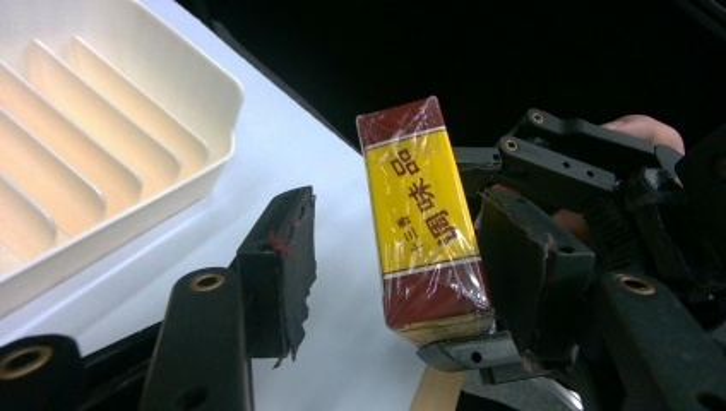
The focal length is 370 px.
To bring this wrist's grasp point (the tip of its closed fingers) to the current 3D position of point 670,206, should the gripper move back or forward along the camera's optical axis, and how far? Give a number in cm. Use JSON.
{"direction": "forward", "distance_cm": 2.5}

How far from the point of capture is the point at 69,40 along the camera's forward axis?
255 mm

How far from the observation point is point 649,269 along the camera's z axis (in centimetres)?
13.5

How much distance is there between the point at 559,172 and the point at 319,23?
47.37 inches

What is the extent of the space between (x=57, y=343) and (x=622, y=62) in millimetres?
1003

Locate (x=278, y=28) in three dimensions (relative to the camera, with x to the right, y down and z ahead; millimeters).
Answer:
(-296, -619, 1290)

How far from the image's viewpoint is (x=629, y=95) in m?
0.808

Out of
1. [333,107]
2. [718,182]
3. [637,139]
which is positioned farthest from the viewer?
[333,107]

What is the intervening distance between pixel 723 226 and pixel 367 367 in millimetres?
222

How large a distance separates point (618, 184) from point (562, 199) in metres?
0.021

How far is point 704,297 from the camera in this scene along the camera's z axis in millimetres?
129

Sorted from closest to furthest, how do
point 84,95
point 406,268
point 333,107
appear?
1. point 406,268
2. point 84,95
3. point 333,107

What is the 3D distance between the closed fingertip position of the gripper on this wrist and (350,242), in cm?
23.9

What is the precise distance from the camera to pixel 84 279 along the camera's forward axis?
221 millimetres

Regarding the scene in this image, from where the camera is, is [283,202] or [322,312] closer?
[283,202]

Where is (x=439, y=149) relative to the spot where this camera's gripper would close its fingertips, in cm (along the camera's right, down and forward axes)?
(1.0, -2.2, -1.9)

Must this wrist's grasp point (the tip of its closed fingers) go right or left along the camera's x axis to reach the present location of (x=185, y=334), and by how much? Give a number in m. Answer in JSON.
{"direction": "left", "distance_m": 0.037}

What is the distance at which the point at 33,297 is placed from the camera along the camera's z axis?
197mm

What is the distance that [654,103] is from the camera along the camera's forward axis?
79.2cm

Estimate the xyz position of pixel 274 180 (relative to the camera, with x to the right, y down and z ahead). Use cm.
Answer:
(-8.4, -2.4, 35.3)

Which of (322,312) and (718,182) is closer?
(718,182)

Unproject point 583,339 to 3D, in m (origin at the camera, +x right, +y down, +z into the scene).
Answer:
(0.043, 0.026, 0.072)

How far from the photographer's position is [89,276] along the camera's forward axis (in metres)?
0.223

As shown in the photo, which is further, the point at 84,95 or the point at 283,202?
the point at 84,95

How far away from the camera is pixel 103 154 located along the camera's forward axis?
210 millimetres

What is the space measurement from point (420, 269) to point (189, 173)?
0.223m

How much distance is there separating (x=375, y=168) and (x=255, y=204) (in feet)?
0.805
